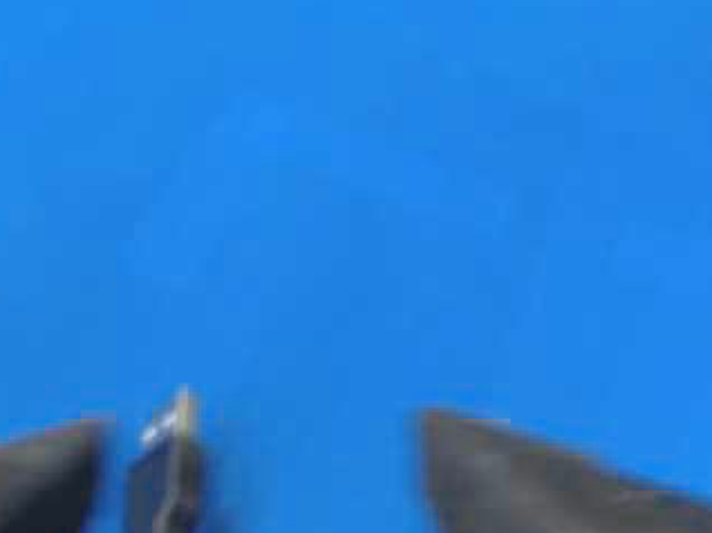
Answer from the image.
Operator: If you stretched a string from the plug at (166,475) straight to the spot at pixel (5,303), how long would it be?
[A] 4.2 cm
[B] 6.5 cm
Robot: B
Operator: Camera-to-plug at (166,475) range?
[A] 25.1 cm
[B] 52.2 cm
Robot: A
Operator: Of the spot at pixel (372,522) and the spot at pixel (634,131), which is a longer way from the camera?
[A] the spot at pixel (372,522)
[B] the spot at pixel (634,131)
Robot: B
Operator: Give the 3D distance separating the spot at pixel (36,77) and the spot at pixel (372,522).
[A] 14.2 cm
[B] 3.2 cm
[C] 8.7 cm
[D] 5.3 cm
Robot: A
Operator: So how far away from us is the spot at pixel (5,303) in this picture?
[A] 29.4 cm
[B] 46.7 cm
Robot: A
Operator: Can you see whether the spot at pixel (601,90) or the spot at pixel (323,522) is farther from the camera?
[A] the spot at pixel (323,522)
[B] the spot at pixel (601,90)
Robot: B
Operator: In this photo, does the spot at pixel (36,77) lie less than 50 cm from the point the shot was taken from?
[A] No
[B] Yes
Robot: B
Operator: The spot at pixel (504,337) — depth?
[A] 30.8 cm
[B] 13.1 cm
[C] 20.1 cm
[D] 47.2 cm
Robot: A
